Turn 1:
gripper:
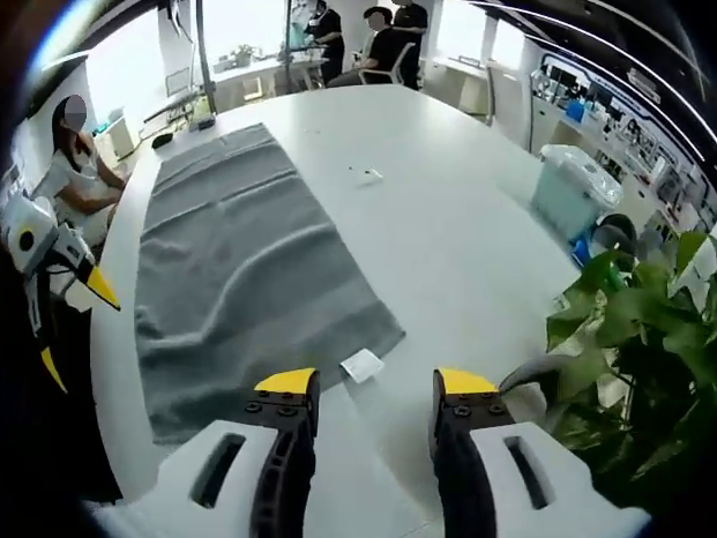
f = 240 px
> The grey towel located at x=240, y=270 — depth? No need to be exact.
~0.29 meters.
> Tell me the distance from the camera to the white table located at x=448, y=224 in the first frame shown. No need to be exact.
~0.36 meters.
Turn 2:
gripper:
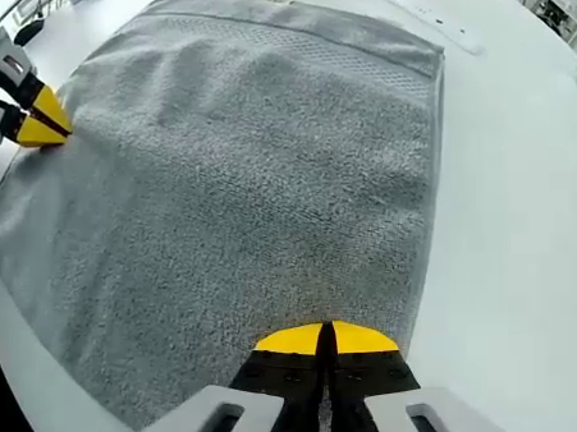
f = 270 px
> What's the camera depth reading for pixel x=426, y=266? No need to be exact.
~0.13 meters.
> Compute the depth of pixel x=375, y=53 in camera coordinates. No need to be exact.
~0.18 meters.
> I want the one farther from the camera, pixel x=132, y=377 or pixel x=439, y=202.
Pixel x=439, y=202.
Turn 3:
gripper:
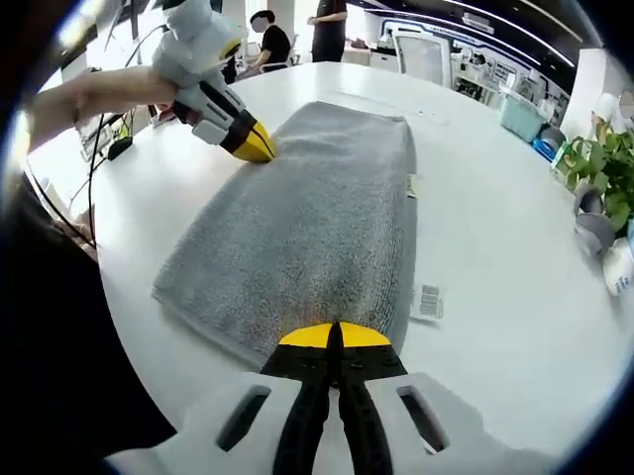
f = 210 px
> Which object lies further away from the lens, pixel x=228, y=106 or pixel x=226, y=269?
Pixel x=228, y=106.
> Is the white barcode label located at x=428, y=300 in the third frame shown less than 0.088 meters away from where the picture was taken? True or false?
False.
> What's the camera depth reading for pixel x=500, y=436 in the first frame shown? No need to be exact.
~0.05 meters.
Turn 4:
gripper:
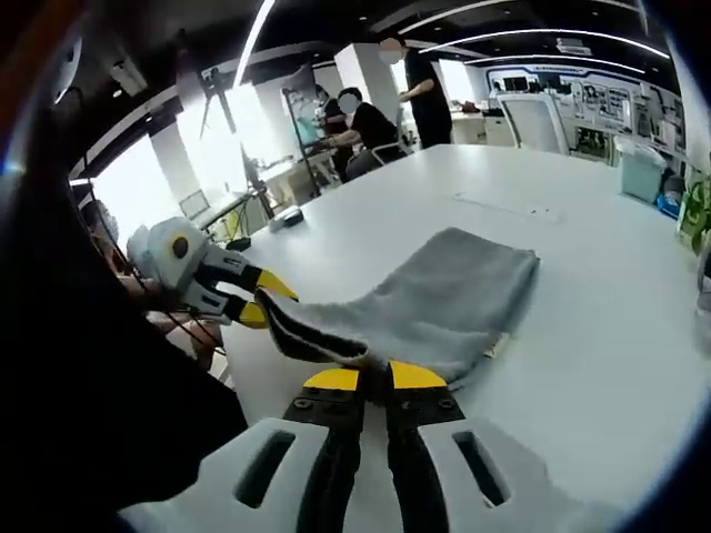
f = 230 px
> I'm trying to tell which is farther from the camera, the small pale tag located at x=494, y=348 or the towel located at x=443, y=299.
The towel.
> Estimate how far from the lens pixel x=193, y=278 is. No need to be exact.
~0.21 meters.
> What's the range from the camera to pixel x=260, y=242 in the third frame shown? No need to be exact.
~0.15 meters.
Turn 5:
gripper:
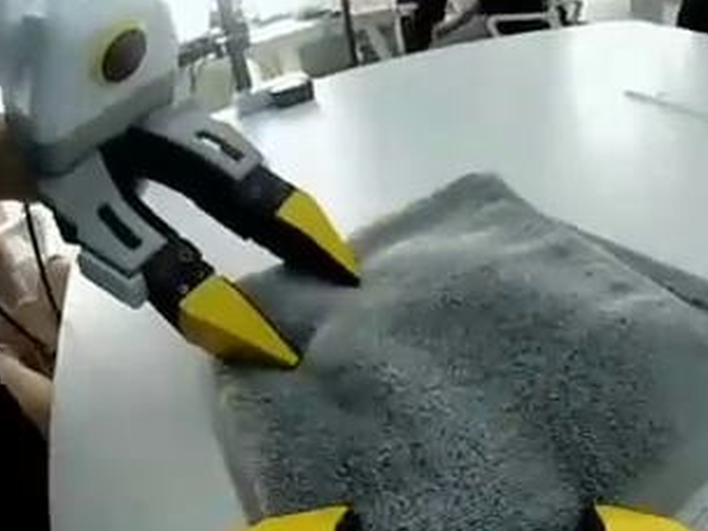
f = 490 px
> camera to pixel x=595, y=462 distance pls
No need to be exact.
~0.11 meters.
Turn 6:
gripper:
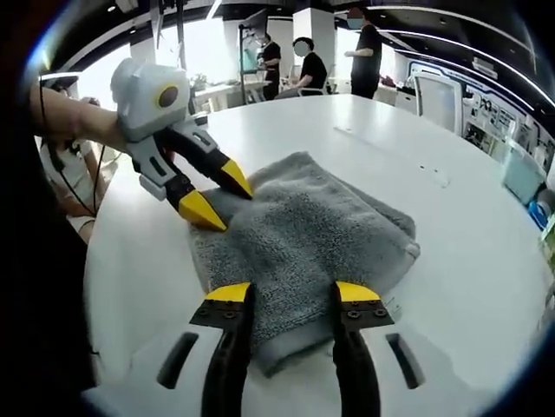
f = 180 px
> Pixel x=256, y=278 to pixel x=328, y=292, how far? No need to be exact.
~0.05 meters.
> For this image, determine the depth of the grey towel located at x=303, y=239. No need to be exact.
~0.14 meters.
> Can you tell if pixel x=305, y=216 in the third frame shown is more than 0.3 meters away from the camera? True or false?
False.
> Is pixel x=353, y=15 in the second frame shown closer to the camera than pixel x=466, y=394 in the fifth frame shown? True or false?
False.
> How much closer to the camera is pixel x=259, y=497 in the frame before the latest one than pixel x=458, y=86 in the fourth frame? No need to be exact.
4.33 meters.
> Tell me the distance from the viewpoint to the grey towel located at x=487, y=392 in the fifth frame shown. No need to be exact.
~0.13 meters.
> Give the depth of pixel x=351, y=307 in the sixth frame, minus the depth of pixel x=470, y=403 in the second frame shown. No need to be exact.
-0.02 meters.
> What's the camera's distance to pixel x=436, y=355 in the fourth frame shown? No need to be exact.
~0.21 meters.
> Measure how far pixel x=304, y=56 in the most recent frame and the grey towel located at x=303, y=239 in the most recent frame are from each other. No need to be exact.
~2.39 meters.
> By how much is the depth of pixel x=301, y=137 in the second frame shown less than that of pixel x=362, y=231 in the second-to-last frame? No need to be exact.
0.08 meters.
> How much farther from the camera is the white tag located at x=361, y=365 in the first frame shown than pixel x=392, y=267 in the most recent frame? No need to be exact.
0.12 meters.
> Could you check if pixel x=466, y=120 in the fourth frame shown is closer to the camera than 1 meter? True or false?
False.
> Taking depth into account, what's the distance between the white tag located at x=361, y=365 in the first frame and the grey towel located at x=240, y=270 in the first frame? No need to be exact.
~0.19 meters.
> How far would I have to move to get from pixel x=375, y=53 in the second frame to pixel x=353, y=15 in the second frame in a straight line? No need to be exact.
~0.07 meters.
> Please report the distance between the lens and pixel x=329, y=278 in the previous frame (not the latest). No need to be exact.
~0.21 meters.
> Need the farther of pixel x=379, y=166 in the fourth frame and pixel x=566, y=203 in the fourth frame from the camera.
Pixel x=379, y=166 in the fourth frame.
